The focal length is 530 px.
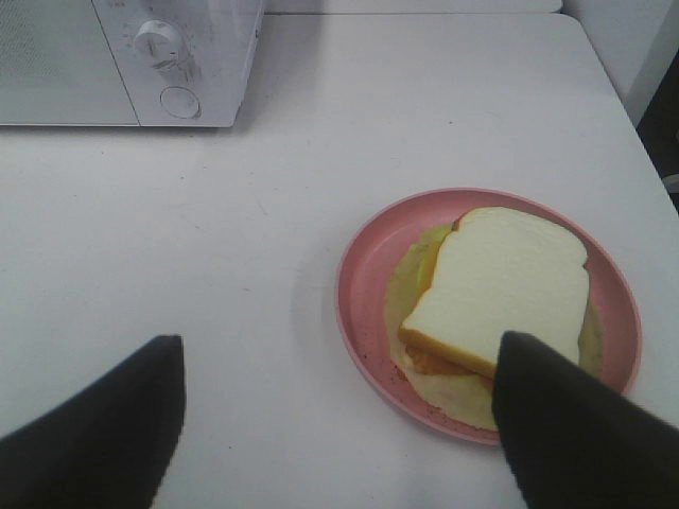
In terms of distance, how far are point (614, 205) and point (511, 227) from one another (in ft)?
0.461

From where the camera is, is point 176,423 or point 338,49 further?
point 338,49

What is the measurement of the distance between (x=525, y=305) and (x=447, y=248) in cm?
6.4

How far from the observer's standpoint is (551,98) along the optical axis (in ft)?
1.859

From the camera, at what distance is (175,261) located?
0.439m

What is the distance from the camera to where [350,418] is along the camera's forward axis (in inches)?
13.90

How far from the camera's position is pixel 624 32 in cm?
56.6

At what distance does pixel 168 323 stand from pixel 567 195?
1.168 ft

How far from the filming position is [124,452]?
0.089 m

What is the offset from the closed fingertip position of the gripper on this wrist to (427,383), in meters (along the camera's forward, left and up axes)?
(0.229, -0.057, -0.067)

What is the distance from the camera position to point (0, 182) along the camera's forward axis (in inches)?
19.78

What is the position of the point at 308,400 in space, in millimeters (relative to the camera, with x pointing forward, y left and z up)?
(362, 21, -113)

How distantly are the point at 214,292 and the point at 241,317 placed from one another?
3.3 cm

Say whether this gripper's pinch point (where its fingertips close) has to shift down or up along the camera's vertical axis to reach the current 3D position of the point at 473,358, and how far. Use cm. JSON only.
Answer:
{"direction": "down", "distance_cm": 4.6}

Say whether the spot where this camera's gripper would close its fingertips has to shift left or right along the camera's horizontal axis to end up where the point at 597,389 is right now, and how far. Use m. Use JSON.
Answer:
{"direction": "right", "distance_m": 0.044}

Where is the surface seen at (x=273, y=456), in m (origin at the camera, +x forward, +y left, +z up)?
(0.340, 0.042, -0.142)

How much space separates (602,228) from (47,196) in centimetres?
49.1

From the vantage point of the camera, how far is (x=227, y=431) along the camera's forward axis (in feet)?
1.152

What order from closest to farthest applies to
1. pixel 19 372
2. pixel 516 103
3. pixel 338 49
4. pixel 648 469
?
pixel 648 469 < pixel 19 372 < pixel 516 103 < pixel 338 49

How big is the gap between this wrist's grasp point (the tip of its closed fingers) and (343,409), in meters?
0.252

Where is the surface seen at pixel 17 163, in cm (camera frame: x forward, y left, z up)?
(51.9, 31.2, 6.8)

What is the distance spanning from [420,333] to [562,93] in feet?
1.210

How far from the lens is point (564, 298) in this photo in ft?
1.161

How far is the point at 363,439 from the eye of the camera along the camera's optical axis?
1.130 ft

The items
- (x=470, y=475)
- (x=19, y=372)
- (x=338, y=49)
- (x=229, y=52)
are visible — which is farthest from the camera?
(x=338, y=49)

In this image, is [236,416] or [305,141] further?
[305,141]
